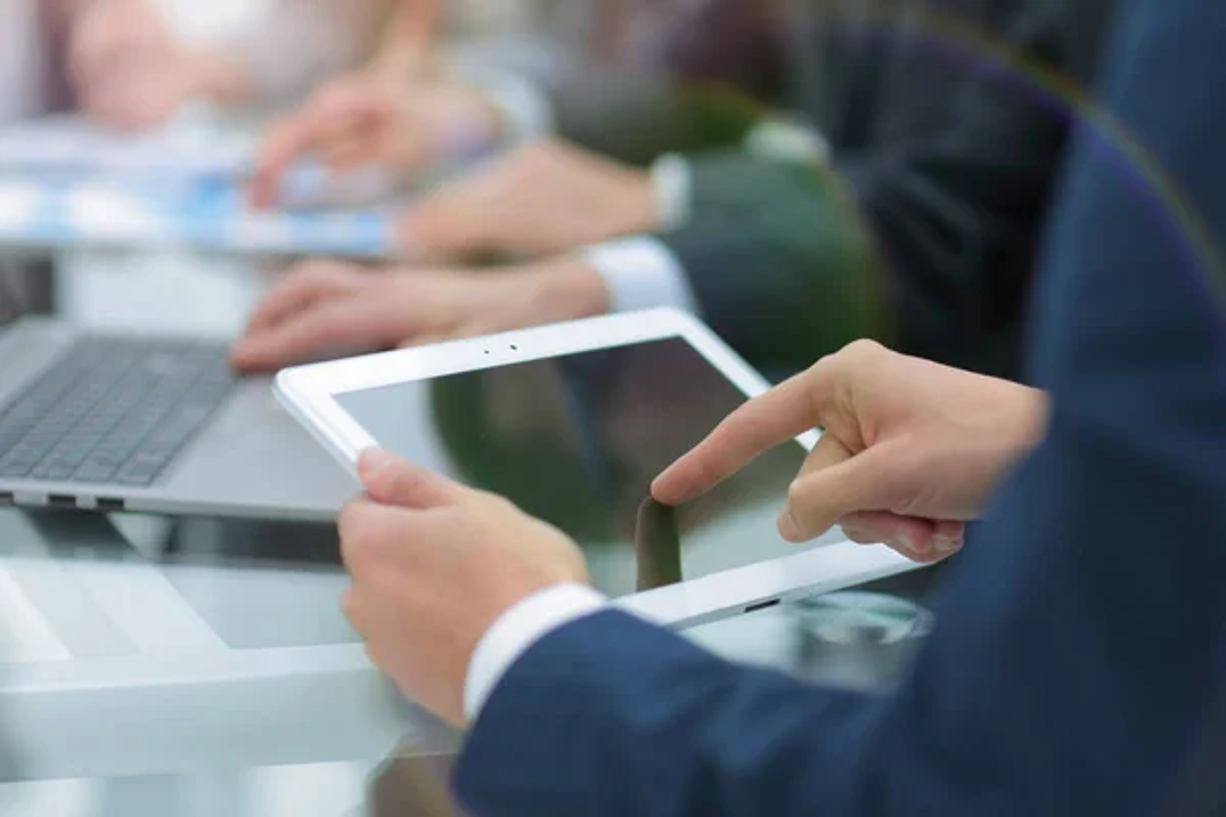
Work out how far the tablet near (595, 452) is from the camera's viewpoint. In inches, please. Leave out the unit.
38.5
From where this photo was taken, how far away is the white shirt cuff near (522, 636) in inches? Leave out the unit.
30.2
